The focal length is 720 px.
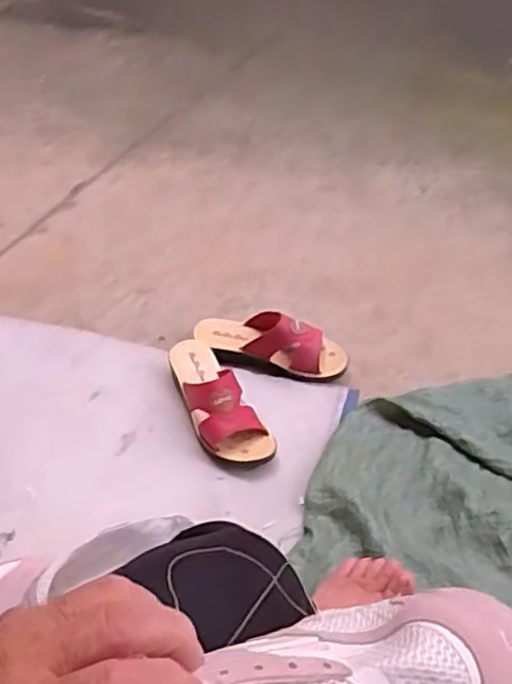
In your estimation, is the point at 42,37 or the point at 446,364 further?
the point at 42,37

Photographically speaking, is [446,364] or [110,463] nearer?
[110,463]

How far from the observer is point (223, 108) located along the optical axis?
5.285 ft

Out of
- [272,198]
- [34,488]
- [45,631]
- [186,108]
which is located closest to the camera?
[45,631]

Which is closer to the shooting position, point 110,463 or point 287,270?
point 110,463

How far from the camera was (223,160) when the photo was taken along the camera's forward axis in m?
1.48

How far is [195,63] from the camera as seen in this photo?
1.79 m

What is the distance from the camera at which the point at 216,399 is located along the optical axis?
3.061 ft

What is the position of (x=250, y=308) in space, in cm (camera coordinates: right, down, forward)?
(-1.1, -5.1, 116.3)

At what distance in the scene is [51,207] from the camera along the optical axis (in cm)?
135.9

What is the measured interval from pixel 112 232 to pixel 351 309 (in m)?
0.46

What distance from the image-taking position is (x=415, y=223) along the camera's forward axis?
137.1cm

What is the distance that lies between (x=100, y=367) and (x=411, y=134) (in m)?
0.87

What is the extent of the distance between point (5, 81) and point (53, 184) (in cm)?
47.2

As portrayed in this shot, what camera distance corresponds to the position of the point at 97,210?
136.5 cm

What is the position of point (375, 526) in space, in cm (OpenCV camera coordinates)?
(14.3, 22.4, 85.7)

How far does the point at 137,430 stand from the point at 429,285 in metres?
0.55

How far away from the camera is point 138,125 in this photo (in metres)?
1.65

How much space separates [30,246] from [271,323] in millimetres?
495

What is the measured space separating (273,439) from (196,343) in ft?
0.62

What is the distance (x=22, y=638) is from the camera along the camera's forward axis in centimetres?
25.0

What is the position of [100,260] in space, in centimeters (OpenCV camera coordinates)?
(-27.4, -14.0, 125.9)

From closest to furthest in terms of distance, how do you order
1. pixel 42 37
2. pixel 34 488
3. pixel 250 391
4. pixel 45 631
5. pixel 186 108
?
pixel 45 631 < pixel 34 488 < pixel 250 391 < pixel 186 108 < pixel 42 37
